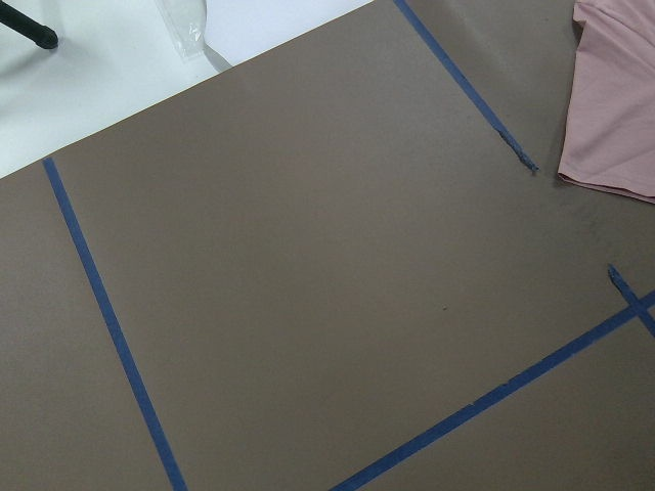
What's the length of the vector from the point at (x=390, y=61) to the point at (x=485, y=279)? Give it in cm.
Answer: 24.5 centimeters
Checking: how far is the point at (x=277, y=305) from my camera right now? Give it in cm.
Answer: 41.9 centimeters
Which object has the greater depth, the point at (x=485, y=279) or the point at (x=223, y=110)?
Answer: The point at (x=223, y=110)
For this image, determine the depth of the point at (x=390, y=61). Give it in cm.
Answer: 49.3 centimeters
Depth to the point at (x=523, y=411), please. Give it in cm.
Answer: 38.5 centimeters
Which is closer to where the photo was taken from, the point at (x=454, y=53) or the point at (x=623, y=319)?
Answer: The point at (x=623, y=319)
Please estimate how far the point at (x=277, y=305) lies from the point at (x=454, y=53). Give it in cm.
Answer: 31.6 centimeters
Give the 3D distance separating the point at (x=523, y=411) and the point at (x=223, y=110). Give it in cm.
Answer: 39.1 centimeters
